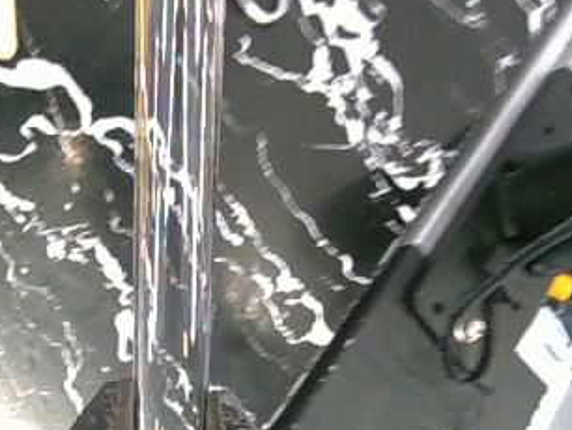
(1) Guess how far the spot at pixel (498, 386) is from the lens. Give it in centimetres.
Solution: 39.0 centimetres.
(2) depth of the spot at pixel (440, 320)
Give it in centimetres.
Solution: 37.2 centimetres.
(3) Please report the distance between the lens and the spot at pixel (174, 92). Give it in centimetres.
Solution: 12.4 centimetres.
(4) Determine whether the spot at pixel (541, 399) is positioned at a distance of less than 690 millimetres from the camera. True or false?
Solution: True.
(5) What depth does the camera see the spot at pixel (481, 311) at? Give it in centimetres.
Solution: 38.7 centimetres.
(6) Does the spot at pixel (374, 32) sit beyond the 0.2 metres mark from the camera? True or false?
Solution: True.
